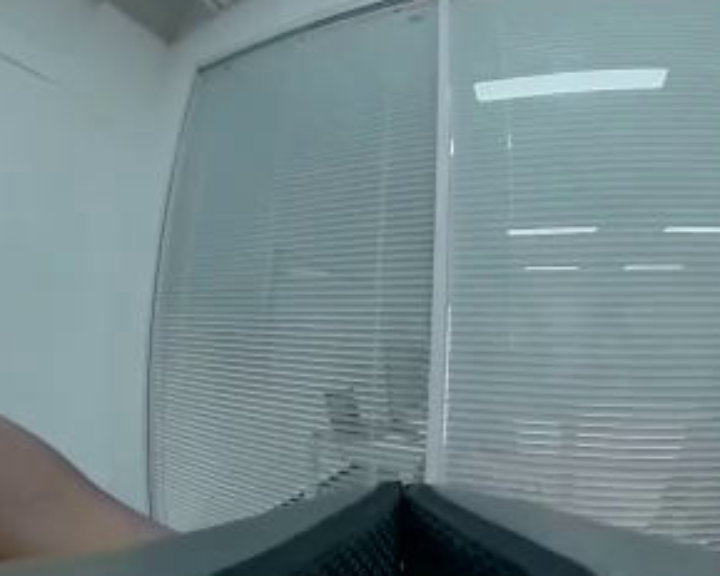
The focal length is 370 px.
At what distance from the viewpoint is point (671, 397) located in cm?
65.6

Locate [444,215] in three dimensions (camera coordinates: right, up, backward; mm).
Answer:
(221, 191, -963)

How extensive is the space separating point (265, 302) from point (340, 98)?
0.728 meters

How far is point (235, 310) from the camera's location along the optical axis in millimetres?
1300

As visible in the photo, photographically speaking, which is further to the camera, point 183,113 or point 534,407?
point 183,113

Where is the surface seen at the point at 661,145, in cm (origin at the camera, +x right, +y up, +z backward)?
(71.8, 35.0, -71.2)

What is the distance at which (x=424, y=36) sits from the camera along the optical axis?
1.072 m

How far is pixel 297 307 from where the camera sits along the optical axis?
117.0 centimetres

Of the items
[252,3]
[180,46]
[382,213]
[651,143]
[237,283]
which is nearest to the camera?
[651,143]

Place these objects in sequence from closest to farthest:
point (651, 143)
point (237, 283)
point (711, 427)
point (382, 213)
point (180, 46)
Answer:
1. point (711, 427)
2. point (651, 143)
3. point (382, 213)
4. point (237, 283)
5. point (180, 46)

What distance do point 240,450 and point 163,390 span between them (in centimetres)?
48.2

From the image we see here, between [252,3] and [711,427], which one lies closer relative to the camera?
[711,427]

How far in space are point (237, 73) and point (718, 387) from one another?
196.6 centimetres

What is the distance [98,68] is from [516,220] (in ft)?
6.413

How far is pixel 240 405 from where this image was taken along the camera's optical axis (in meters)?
1.242

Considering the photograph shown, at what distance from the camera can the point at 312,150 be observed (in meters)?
1.220

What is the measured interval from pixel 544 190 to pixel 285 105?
97.1 centimetres

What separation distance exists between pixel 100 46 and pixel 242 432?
1881mm

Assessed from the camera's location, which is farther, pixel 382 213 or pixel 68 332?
pixel 68 332

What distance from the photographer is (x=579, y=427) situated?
29.56 inches

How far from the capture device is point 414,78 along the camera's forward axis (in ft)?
3.510

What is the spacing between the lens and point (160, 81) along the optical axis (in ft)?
5.813

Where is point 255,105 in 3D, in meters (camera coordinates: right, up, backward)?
(-0.421, 0.716, -1.396)
